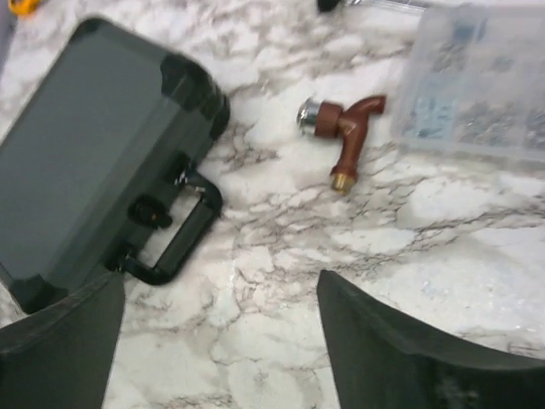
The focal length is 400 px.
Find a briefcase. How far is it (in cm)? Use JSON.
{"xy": [91, 167], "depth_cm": 41.5}
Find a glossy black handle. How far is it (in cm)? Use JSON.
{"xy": [206, 212], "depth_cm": 44.2}
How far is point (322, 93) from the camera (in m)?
0.440
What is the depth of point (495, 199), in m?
0.347
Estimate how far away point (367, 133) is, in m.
0.395
